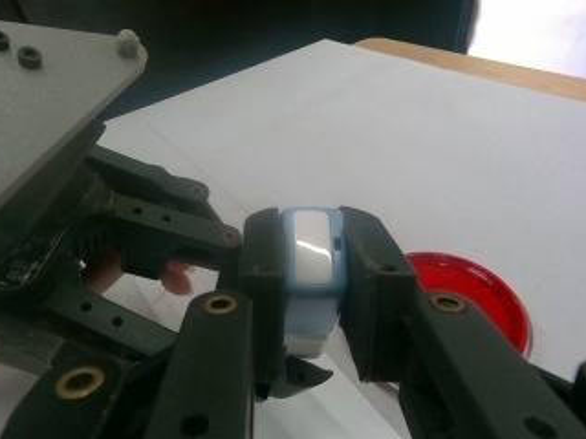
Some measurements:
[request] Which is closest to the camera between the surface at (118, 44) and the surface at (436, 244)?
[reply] surface at (118, 44)
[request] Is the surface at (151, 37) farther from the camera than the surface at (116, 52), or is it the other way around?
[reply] surface at (151, 37)
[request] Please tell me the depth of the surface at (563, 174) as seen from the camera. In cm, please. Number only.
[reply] 28.4
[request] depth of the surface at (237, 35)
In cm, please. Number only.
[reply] 112.1
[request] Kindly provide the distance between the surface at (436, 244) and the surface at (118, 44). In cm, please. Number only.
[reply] 20.6
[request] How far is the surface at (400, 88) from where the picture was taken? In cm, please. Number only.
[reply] 41.7
